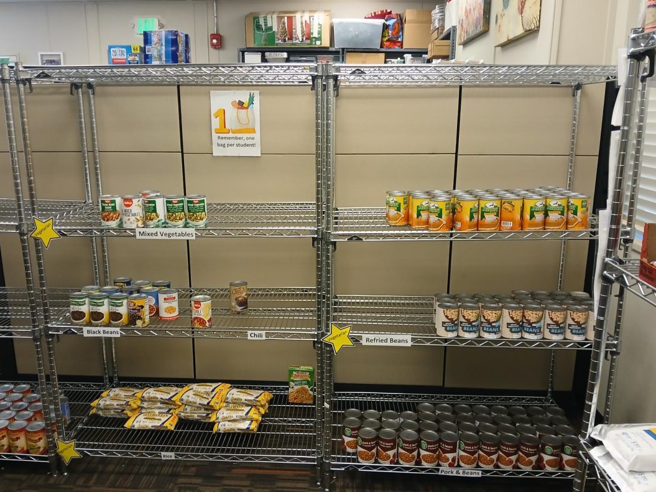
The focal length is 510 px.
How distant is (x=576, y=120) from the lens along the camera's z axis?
2.47 m

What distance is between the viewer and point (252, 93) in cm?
249

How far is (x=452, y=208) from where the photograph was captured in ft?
6.54

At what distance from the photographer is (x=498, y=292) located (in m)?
2.68

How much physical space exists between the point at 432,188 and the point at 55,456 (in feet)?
7.03

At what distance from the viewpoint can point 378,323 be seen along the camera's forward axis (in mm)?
2391

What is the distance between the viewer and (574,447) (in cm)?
210

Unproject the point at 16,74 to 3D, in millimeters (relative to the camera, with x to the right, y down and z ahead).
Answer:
(-1244, -685, 2025)

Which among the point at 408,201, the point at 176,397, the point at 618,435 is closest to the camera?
the point at 618,435

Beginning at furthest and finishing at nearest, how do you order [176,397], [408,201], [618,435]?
[176,397] > [408,201] > [618,435]

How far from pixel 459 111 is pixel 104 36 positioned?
5.61 meters

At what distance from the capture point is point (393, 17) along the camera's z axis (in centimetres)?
587

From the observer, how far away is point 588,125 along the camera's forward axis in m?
2.49

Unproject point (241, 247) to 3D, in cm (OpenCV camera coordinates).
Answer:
(-45, 1, 267)

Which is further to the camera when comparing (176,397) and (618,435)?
(176,397)

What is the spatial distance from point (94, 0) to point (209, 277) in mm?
5266

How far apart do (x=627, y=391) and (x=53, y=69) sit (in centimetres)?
285

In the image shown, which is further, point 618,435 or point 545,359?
point 545,359

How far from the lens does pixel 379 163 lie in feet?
8.42

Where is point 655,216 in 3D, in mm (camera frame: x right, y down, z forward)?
(1383, -126, 2231)

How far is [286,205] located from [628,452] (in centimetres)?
184

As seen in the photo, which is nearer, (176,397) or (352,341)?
(352,341)

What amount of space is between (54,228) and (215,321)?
2.69 feet
